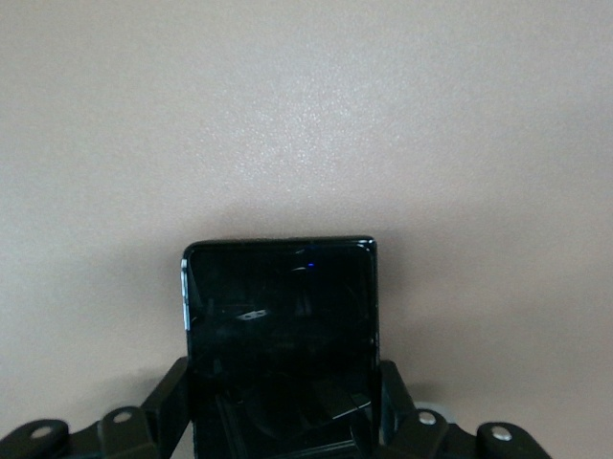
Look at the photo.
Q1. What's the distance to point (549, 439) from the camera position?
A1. 15.1 centimeters

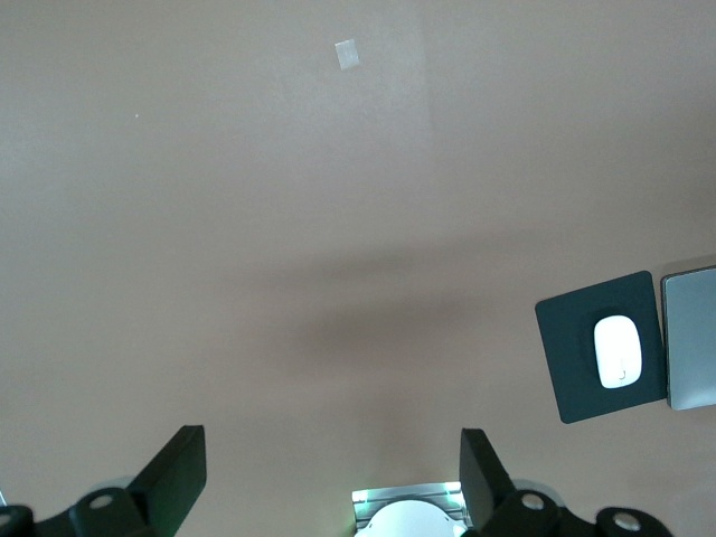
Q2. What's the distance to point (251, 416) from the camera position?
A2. 66.2 centimeters

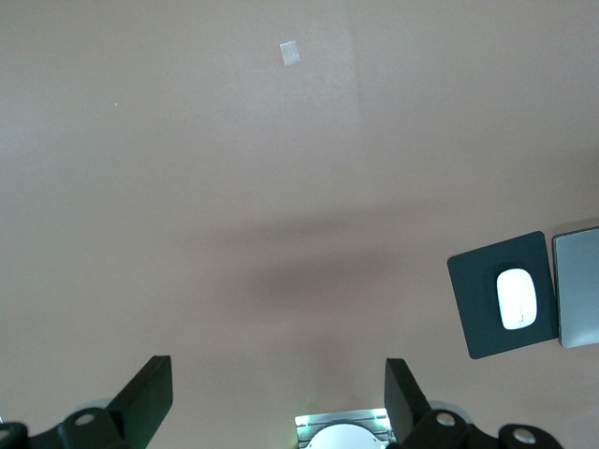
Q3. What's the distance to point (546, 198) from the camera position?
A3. 57.3 centimeters

